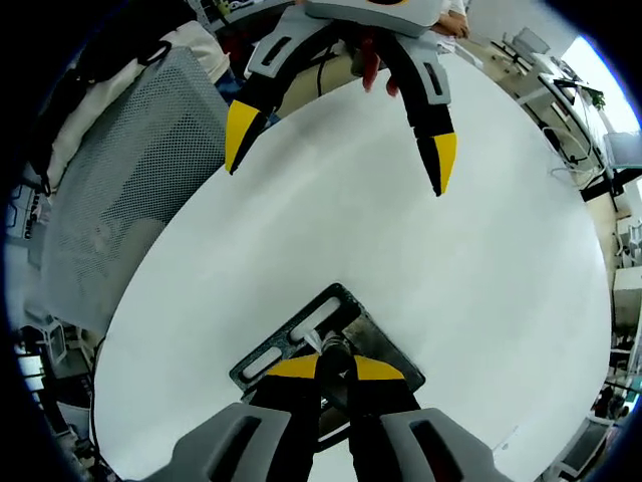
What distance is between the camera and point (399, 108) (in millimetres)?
214

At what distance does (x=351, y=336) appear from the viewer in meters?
0.142

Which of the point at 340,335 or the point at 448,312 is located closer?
the point at 340,335

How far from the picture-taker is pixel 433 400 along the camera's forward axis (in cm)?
17.1

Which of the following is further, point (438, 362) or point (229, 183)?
point (229, 183)

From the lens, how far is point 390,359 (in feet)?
0.460

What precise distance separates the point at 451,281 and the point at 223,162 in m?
0.303

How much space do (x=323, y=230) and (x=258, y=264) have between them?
70 mm

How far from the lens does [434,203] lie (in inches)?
7.77

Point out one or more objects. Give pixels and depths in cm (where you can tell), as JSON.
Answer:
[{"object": "dark rubber stopper", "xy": [335, 349], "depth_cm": 12.0}, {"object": "grey mesh chair", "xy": [131, 170]}, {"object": "vise", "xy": [264, 365], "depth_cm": 18.1}]

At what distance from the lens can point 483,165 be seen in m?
0.203

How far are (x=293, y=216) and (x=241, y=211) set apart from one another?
0.188 ft

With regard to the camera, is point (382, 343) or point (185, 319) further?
point (185, 319)

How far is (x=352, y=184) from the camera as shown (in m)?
0.202

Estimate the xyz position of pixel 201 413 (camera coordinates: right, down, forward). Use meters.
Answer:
(-0.165, 0.203, 0.175)

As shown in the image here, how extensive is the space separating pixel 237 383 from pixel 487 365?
279 mm

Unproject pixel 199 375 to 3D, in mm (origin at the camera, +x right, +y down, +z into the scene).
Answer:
(-152, 140, 182)

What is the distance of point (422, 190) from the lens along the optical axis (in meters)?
0.199
